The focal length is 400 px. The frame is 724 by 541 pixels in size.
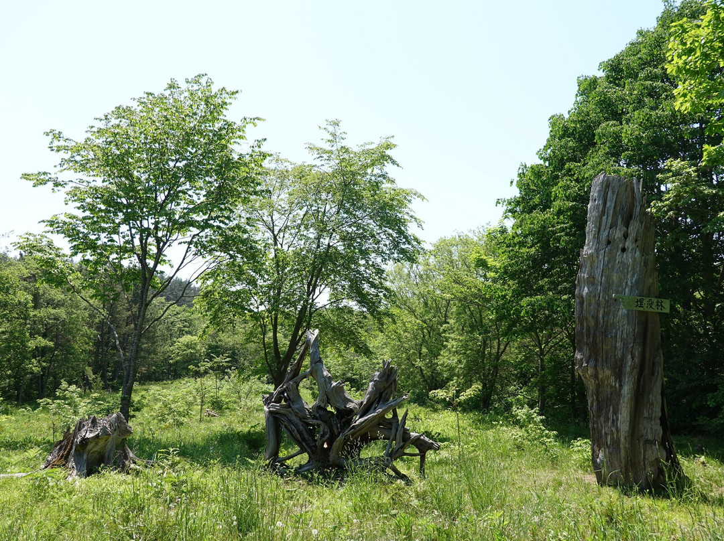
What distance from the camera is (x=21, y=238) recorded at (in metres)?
11.6

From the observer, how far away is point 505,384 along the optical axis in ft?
64.6

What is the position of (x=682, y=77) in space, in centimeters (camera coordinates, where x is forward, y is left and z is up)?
(853, -679, 410)

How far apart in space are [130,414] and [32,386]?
18.8 metres

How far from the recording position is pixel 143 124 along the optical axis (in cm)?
1196

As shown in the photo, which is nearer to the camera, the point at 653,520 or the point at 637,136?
the point at 653,520

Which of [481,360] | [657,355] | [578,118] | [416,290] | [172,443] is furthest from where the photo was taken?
[416,290]

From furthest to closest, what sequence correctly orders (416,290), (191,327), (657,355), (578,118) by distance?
(191,327) > (416,290) > (578,118) > (657,355)

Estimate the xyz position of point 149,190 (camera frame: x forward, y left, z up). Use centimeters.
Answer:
(1185, 625, 236)

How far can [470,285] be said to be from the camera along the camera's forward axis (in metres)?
18.5

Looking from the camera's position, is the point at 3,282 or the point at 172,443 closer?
the point at 172,443

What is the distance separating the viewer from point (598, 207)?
6.47 metres

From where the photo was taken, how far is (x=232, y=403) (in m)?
19.6

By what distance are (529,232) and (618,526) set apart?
1032cm

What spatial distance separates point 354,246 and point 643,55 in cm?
1083

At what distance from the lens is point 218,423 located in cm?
1508

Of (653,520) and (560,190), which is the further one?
(560,190)

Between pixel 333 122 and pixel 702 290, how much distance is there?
13170mm

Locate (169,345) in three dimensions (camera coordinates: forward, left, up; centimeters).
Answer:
(4022, 1921, -754)

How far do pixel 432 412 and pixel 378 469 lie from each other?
1413 cm

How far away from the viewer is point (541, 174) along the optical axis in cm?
1444

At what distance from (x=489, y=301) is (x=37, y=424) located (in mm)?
18617

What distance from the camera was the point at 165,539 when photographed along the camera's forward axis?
11.3 ft
